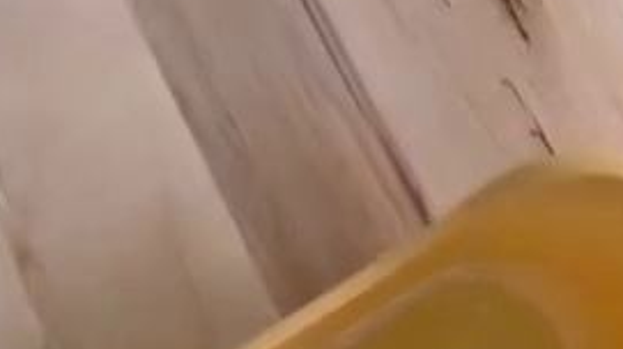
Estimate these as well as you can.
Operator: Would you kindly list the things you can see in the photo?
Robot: I can see a pale wood-look surface with darker streaks and part of a yellow, smooth-edged object that looks like a container.
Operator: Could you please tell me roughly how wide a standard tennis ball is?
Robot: About 6.7 centimetres.
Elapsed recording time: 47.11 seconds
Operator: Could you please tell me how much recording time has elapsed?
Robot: The elapsed recording time is 47.11 seconds.
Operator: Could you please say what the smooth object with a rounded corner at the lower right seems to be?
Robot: It seems to be part of a yellow container, such as a bin or tray.
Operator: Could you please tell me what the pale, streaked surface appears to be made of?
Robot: It appears to be made of wood, or something with a wood-look finish.
Operator: How far is point (44, 159) from me, looking through this camera?
Robot: roughly 18.0 cm
Operator: Give me the depth of the yellow bin near (580, 278).
Robot: roughly 16.2 cm
